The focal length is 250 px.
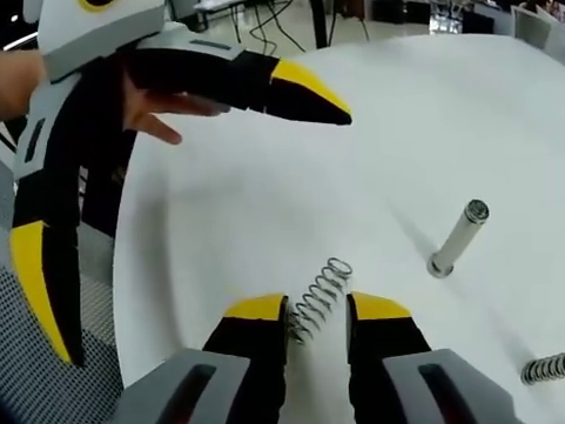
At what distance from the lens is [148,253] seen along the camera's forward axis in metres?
0.175

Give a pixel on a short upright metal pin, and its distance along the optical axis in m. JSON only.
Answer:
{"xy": [459, 240], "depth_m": 0.094}

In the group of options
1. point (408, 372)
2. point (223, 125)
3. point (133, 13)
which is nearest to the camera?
point (408, 372)

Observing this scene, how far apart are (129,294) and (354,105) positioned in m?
0.280

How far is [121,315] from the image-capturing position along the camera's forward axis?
0.144 metres

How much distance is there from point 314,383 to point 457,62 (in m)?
0.487

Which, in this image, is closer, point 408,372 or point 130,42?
point 408,372

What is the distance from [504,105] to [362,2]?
484.8 cm

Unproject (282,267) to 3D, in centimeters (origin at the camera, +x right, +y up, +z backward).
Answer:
(0.0, -3.3, -14.9)

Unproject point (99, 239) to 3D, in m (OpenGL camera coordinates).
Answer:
(-0.174, -0.030, -0.188)

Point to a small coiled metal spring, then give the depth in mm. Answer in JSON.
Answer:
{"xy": [318, 298], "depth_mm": 131}

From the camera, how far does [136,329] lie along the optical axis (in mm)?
136

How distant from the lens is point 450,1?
251.4 cm

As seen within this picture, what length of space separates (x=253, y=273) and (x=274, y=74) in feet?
0.372

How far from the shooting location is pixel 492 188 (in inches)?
5.64

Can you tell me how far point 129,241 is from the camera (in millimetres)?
187

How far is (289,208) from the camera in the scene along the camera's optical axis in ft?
0.577

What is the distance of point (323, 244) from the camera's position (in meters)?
0.152
